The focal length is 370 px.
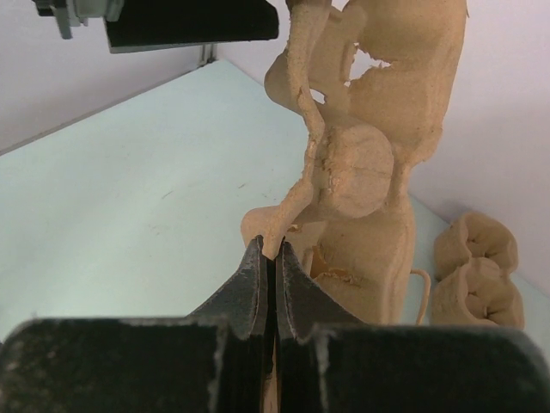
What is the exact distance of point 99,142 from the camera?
0.704 meters

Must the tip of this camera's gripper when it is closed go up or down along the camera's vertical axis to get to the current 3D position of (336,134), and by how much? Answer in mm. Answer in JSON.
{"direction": "up", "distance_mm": 44}

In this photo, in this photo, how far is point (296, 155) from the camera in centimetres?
79.9

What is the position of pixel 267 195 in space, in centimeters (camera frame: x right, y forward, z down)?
(-1.4, 71.8, -2.1)

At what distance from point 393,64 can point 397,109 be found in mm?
20

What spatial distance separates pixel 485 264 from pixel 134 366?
659 millimetres

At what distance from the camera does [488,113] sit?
61.3cm

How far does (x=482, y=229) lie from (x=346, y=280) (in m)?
0.567

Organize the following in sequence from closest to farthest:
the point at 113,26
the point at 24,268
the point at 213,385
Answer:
the point at 213,385
the point at 113,26
the point at 24,268

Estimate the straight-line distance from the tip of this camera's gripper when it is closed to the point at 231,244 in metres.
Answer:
0.495

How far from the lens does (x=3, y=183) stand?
2.004ft

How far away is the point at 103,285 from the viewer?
55.0 cm

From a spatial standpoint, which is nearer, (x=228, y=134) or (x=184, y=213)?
(x=184, y=213)

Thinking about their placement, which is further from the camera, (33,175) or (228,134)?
(228,134)

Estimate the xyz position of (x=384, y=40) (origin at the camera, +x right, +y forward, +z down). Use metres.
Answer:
(0.048, 0.161, -0.072)

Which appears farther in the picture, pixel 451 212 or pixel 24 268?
pixel 451 212

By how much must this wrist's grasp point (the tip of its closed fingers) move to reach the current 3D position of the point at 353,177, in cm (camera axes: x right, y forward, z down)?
(3.1, -0.9, -2.8)

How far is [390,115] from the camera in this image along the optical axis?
16.9 cm

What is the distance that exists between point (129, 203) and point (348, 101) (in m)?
0.550

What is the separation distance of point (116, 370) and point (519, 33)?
0.673 meters

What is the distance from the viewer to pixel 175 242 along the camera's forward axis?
2.025 feet

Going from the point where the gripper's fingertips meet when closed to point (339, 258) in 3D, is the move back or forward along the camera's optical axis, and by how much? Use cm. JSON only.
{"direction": "forward", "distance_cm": 3.1}

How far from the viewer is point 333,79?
0.162 metres

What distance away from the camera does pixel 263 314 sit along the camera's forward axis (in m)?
0.080

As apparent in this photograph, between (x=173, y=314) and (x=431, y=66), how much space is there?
49.6 centimetres

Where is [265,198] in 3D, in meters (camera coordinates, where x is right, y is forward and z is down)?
(-0.019, 0.713, -0.016)

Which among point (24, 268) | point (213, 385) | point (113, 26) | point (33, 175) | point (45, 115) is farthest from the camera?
point (45, 115)
